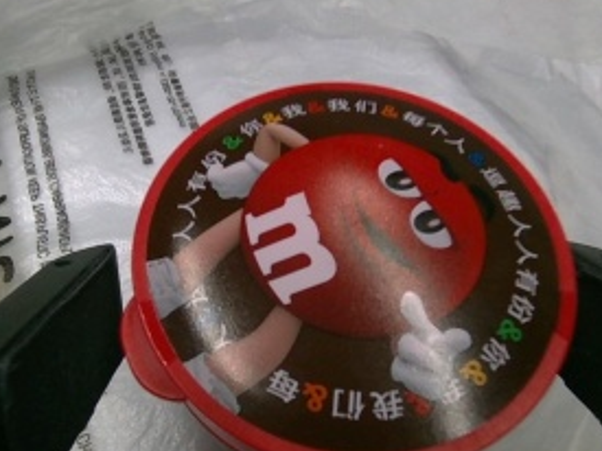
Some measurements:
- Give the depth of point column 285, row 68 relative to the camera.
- 7.6 inches.
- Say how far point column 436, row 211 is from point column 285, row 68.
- 5.5 inches.
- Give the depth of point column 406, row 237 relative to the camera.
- 2.6 inches.
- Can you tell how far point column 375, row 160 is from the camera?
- 2.9 inches.
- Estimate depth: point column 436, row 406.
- 2.2 inches.
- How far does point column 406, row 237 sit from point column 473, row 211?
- 0.5 inches.
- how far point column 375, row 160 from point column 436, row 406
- 1.4 inches.
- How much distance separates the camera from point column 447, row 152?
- 3.0 inches.
